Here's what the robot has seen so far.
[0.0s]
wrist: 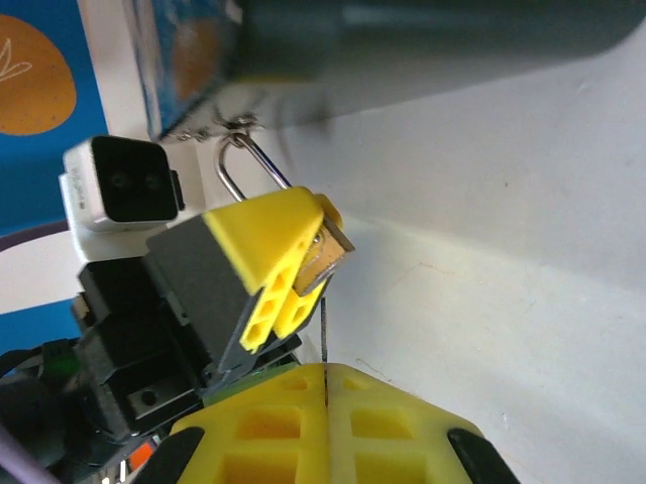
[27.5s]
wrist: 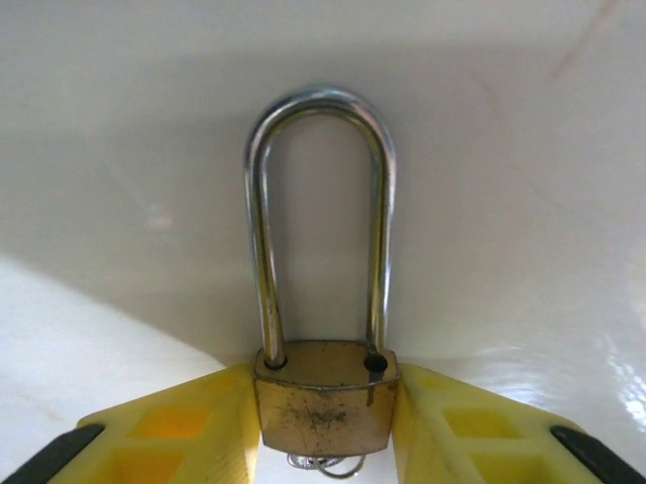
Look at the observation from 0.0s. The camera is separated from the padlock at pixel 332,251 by 146 mm.
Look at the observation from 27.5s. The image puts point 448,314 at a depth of 84 mm.
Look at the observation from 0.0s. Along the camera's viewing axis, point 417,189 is 154 mm out.
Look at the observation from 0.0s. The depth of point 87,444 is 195 mm.
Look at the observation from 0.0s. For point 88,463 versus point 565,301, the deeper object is point 88,463.
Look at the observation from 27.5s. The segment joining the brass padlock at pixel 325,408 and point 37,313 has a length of 64 mm.
